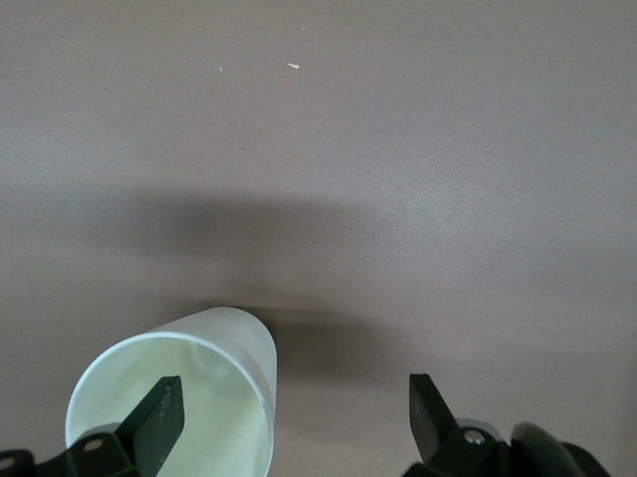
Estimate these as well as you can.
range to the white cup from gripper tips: 44 mm
